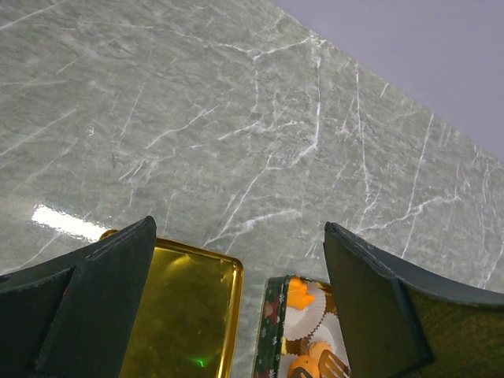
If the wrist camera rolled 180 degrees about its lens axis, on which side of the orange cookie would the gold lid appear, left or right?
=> right
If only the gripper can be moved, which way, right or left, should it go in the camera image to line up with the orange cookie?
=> right
